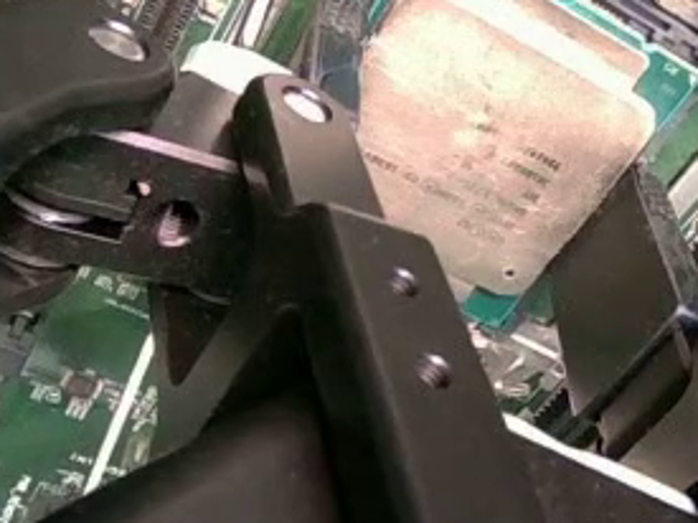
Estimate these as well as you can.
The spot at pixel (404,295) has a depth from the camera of 3.5 in.
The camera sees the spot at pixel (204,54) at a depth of 5.3 in.
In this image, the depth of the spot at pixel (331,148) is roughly 4.4 in.
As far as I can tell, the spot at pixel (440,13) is 5.3 in from the camera.
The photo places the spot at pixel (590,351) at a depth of 5.6 in.
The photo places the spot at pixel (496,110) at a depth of 5.6 in.
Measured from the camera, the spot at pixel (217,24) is 5.7 in away.
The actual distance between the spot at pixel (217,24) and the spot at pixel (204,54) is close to 0.4 in.
